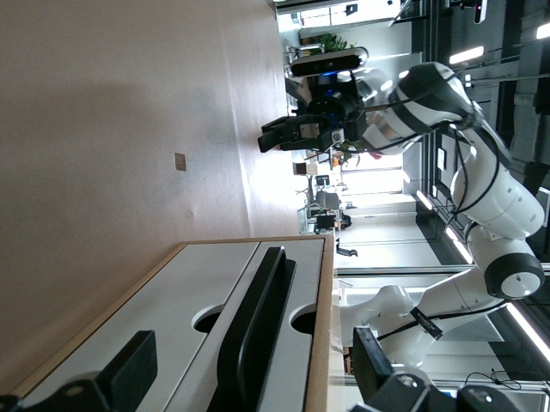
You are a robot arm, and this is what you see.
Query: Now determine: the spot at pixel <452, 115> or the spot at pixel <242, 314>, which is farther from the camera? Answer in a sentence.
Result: My answer is the spot at pixel <452, 115>.
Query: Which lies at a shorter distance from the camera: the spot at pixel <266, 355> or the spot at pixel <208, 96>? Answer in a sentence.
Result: The spot at pixel <266, 355> sits closer.
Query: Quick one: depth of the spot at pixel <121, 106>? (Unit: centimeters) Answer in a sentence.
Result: It's 34.7 cm away.
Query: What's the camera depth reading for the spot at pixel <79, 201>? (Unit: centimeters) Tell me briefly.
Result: Estimated at 28.5 cm.
